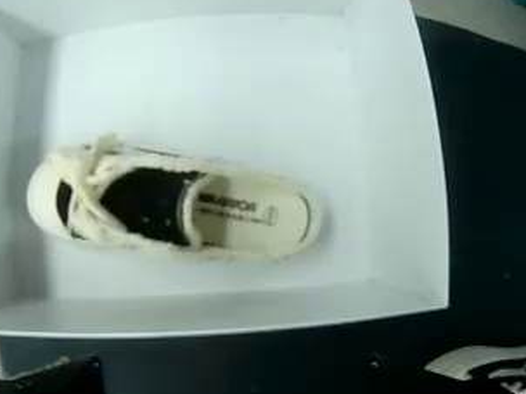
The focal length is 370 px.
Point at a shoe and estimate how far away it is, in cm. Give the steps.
Pixel: (106, 192)
Edge pixels: (164, 249), (185, 158)
Apparent size = sqrt((185 - 164)^2 + (249 - 158)^2) = 93 px
Actual size: about 7.1 cm
Depth = focal length * actual size / apparent size = 370 * 7.1 / 93 = 28.2 cm
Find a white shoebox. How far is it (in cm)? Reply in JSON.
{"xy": [255, 45], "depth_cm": 34.0}
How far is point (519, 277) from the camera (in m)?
0.354
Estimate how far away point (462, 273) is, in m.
0.352
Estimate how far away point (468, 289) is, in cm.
35.2
